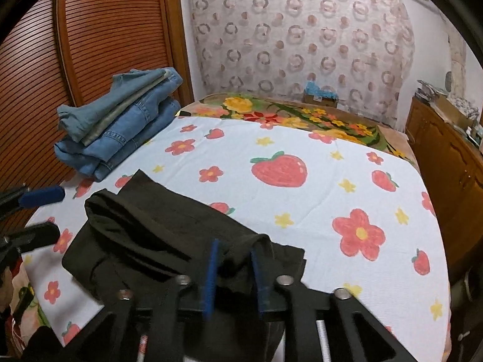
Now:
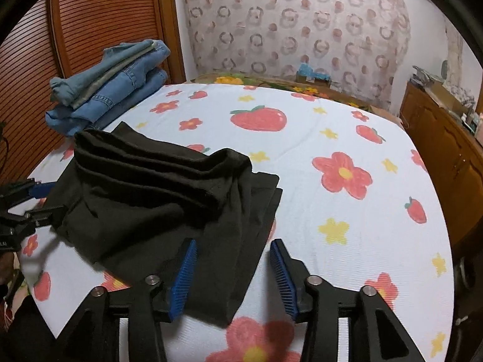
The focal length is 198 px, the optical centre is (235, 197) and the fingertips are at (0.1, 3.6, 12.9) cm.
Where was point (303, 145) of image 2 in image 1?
[323, 203]
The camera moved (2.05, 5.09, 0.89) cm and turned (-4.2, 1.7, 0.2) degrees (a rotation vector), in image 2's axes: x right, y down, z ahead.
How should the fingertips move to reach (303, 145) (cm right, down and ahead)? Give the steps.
Match in image 1: (323, 203)
Lens distortion: too large to triangulate
Depth by eye ~ 21.4 cm
Right of the camera ~ 7.8 cm
Down from the camera ~ -6.0 cm
From the fingertips = (right, down, depth) - fingertips = (7.8, -6.0, 21.4) - (0.1, 3.6, 12.9) = (7.7, -9.6, 8.5) cm
Between the fingers? no
